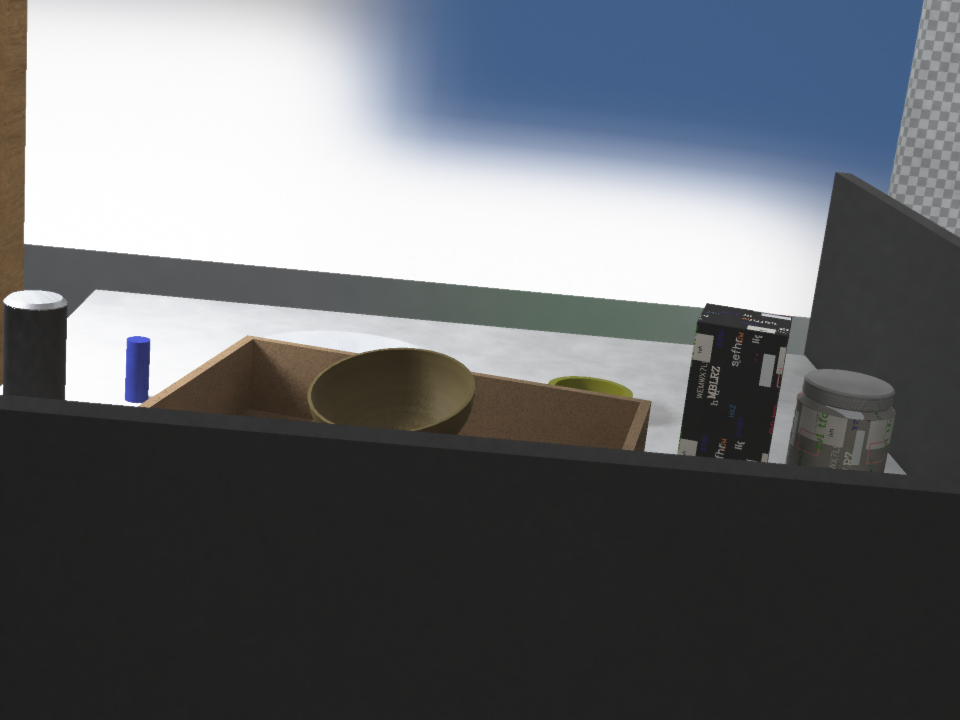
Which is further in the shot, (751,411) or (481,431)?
(481,431)

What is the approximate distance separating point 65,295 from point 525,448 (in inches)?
181.82

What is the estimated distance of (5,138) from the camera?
2.799 metres

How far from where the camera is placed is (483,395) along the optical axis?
1.361m

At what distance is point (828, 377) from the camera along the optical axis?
1248 millimetres

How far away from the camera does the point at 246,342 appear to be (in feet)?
4.542

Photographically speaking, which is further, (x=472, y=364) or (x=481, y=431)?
(x=472, y=364)

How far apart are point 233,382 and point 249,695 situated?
706mm

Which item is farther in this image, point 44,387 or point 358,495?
point 44,387

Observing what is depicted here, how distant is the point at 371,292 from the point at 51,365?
428.4cm

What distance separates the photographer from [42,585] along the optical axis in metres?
0.663

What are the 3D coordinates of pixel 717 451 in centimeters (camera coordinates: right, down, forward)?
(19.8, 7.6, 119.4)

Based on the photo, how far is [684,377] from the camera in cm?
169.3

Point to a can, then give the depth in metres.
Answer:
[35,344], 1.230 metres

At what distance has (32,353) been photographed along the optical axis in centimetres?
123.2

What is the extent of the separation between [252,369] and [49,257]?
438.3cm

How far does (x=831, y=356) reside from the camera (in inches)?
68.41

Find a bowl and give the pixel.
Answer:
[395, 391]

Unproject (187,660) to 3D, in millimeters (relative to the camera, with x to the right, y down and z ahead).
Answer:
(-138, 142, 676)
